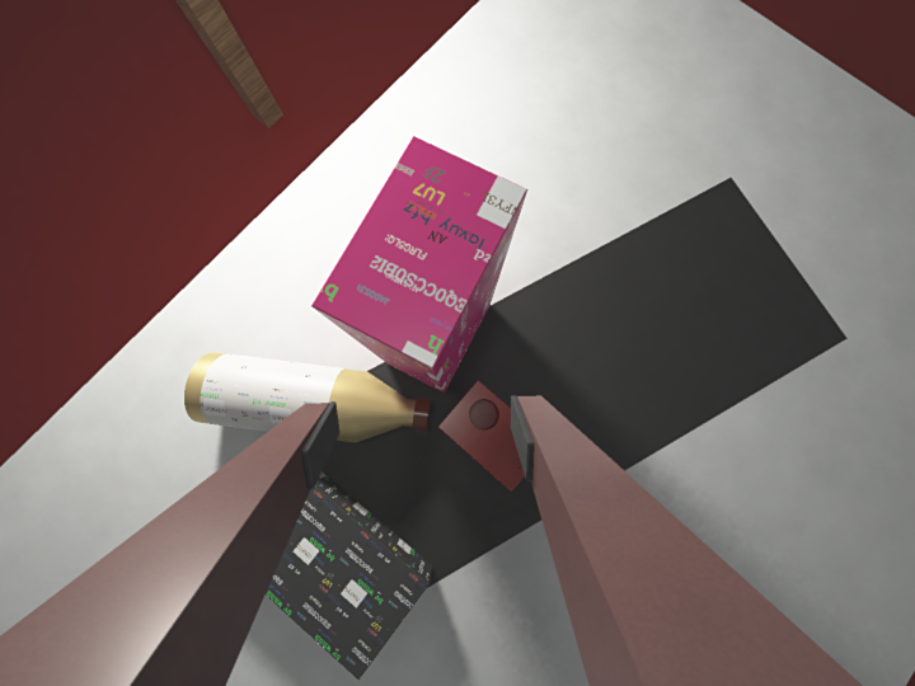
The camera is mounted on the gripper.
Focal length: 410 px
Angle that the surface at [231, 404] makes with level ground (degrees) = 22
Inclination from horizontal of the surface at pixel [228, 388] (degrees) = 3
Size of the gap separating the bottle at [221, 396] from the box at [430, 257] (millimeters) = 13
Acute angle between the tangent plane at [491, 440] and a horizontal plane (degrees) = 0
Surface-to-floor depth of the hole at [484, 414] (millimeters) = 32
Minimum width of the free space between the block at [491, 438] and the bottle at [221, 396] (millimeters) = 11
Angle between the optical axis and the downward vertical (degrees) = 10
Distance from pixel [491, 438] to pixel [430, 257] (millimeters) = 226
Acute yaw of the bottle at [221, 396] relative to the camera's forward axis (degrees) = 85
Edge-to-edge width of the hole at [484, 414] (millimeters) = 29
